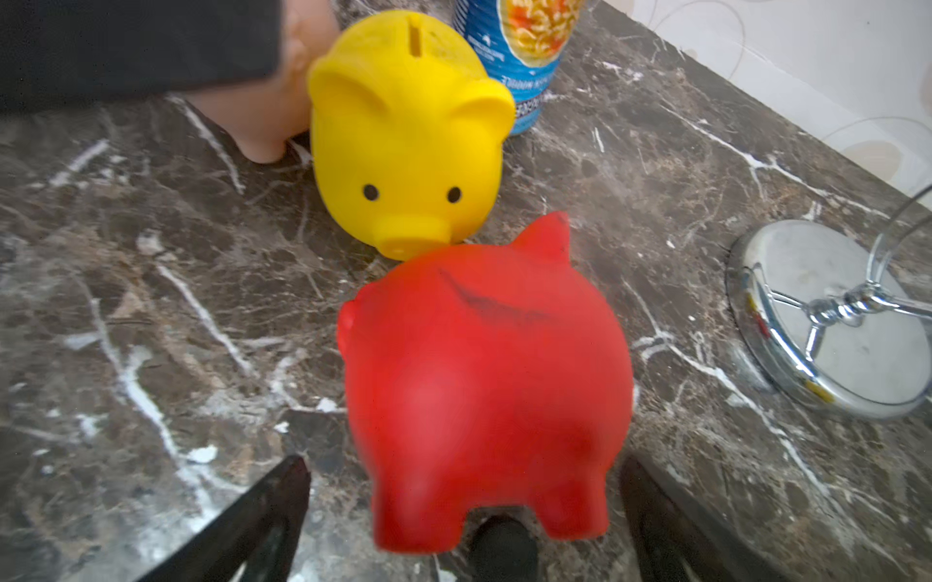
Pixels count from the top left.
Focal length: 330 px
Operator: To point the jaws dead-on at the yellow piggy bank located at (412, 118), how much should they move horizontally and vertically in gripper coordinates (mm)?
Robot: Move 22 mm left and 87 mm up.
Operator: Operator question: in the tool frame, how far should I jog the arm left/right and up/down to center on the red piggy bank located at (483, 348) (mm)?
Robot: It's 5 mm right and 29 mm up in the gripper's frame.
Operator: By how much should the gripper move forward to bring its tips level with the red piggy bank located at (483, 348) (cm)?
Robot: Estimated 1.7 cm.
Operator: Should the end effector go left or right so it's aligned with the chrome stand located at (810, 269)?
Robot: For the chrome stand located at (810, 269), it's right.
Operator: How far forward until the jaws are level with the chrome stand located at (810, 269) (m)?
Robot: Approx. 0.164 m.
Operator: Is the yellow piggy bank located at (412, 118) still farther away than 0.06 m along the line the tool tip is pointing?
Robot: yep
